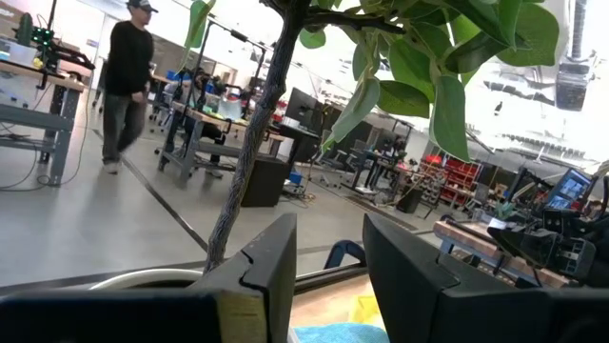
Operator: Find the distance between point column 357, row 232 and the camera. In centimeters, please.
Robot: 394.6 cm
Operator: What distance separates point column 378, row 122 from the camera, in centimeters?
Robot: 546.2 cm
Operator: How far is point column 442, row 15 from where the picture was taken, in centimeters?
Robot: 12.1 cm
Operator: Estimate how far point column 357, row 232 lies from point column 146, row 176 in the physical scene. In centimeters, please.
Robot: 259.4 cm
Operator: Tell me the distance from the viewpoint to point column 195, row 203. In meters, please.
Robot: 3.182 m
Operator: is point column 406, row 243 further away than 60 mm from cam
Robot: Yes
